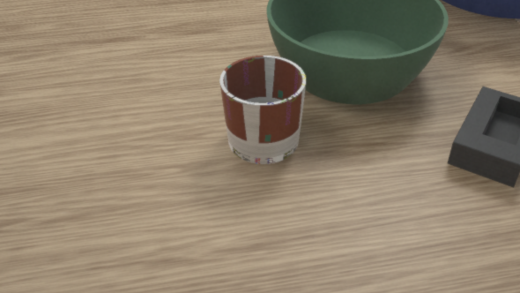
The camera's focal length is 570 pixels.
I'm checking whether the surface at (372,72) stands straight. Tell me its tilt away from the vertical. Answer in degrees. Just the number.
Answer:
14
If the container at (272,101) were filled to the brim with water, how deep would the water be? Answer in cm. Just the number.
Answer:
4.9
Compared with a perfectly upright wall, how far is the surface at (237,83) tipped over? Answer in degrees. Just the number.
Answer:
3
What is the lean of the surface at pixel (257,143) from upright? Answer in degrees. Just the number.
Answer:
4
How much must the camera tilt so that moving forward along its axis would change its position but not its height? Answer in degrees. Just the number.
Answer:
42
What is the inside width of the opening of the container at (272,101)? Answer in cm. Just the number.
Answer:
5.3
